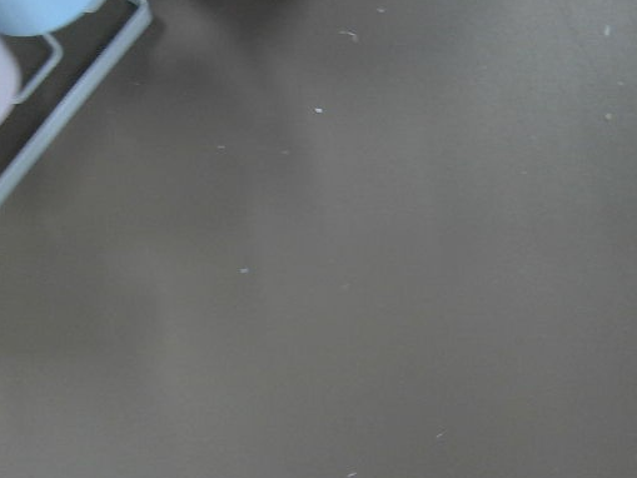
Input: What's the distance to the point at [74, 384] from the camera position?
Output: It's roughly 32.6 cm from the lens.
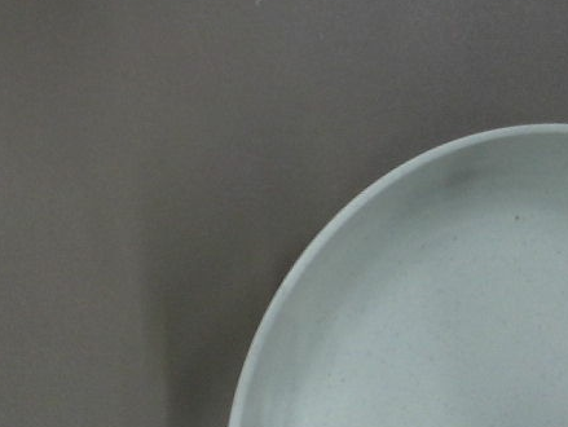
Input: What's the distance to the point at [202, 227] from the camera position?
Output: It's roughly 18.9 cm from the lens.
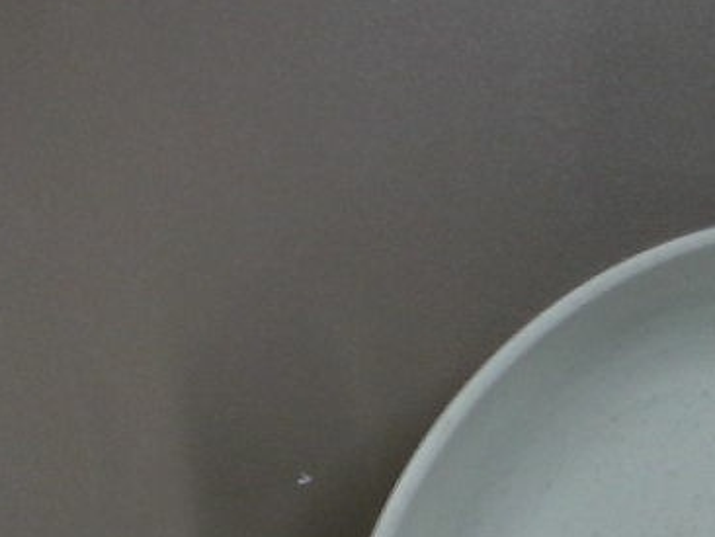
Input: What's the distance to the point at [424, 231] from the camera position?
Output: It's roughly 18.3 cm from the lens.
